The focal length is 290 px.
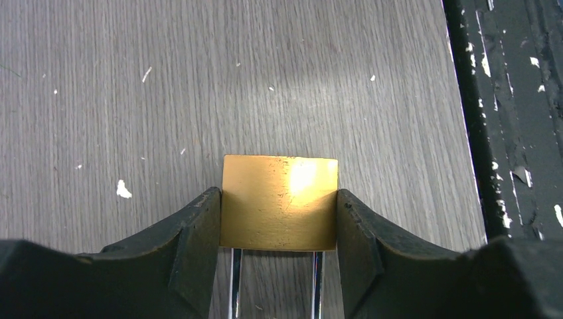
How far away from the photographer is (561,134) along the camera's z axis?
16.1 cm

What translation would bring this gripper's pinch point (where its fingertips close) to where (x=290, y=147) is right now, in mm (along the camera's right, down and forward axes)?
(7, -25, 6)

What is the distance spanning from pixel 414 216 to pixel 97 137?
17.6cm

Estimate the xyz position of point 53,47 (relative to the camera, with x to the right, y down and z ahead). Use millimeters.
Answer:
(-129, -64, 160)

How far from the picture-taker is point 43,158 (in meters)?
0.15

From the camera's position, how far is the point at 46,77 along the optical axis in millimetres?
158

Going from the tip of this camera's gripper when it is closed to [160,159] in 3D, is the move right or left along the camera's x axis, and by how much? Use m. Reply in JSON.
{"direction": "left", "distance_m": 0.062}

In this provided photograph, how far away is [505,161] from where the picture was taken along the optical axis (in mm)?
157

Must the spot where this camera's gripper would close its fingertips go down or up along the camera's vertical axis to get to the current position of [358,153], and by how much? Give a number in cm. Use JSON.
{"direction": "up", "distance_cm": 2.2}

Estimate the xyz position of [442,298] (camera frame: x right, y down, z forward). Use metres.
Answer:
(0.029, 0.025, 0.052)

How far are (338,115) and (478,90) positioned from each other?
83 mm

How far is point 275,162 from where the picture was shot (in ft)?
0.45

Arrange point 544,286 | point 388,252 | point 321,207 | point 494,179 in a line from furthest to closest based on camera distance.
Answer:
point 494,179 > point 321,207 > point 388,252 > point 544,286

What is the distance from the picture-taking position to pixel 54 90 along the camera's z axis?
157mm

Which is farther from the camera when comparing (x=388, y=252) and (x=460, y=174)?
(x=460, y=174)

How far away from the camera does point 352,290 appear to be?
0.10 meters

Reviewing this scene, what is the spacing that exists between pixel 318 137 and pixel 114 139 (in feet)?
0.36

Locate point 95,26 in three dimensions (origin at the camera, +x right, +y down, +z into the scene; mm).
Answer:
(-106, -77, 162)

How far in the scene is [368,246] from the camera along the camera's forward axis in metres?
0.09

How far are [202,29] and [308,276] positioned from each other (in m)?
0.15

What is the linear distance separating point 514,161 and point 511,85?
0.04m

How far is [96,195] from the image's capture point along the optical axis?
0.15 m

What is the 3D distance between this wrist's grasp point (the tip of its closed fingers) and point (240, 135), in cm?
3.8

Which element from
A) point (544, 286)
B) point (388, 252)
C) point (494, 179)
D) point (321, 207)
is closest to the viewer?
point (544, 286)

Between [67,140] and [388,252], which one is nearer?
[388,252]

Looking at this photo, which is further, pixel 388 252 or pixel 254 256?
pixel 254 256

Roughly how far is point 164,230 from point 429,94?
0.15 metres
